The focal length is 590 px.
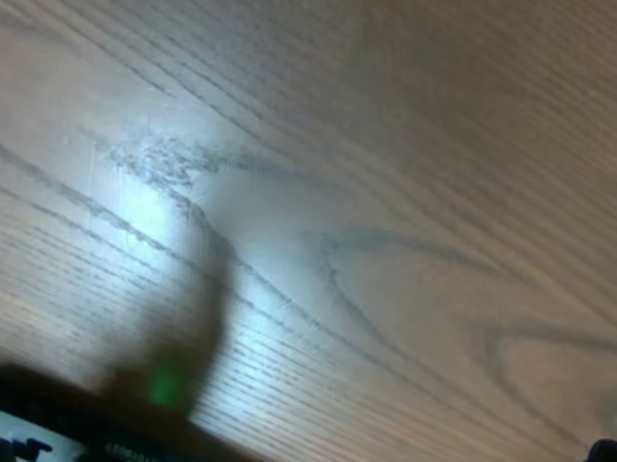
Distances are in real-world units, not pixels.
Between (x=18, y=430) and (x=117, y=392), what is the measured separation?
0.060 meters

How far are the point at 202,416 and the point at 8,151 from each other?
192 mm

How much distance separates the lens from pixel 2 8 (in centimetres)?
26.7

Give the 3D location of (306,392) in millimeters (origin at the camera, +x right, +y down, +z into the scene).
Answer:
(-1, 100, 357)

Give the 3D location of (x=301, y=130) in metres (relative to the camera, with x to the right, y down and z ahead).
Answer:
(-0.004, -0.049, 0.292)

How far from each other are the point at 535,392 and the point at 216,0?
288 millimetres

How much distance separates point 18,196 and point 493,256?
255 millimetres

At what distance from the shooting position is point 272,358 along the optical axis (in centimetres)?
34.6

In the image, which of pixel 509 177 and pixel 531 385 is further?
pixel 531 385

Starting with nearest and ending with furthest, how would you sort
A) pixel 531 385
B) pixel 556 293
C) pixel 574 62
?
1. pixel 574 62
2. pixel 556 293
3. pixel 531 385

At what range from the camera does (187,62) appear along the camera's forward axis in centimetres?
27.8

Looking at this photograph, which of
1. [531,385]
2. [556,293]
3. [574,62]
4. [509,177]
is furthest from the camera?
[531,385]

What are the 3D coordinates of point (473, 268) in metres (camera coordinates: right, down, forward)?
(0.091, 0.021, 0.324)

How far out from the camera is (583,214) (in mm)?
312

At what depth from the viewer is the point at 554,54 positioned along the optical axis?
28.0 centimetres

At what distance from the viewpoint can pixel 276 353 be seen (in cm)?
34.5

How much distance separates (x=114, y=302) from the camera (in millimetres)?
329

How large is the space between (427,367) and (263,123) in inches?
6.90

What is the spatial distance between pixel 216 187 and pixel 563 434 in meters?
0.271

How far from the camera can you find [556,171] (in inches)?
11.90

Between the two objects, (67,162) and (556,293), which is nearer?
(67,162)

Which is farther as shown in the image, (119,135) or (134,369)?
(134,369)

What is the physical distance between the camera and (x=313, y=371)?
35.0 cm
